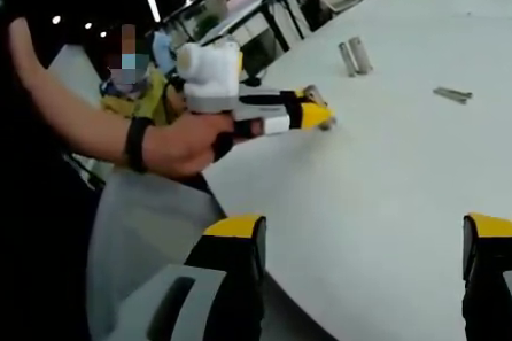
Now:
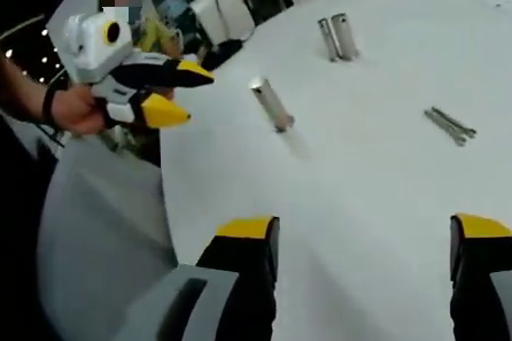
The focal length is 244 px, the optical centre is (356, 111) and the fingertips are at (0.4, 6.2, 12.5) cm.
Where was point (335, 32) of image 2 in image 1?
[352, 53]
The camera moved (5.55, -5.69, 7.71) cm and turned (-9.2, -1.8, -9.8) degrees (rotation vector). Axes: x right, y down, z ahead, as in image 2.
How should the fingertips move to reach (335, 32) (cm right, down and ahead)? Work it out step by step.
In image 1: (352, 53)
Lens distortion: small
With the camera's turn undone = (352, 53) rotated by (9.2, 1.8, 9.8) degrees = (374, 11)
Parallax in x = 374 - 335 = 39 px
Pixels from centre = 374 - 356 = 18 px
Depth = (focal length * move right - pixels from centre * move ahead) / parallax = (244 * 5.55 - 18 * 7.71) / 39 = (1354.2 - 138.78) / 39 = 1215.42 / 39 = 31.2 cm
Right of the camera: about -2.8 cm
Down from the camera: about -10.5 cm
Offset = (right, down, depth) - fingertips = (-2.8, -10.5, 31.2) - (0.4, 6.2, 12.5) = (-3.2, -16.7, 18.7) cm
Between the fingers? no
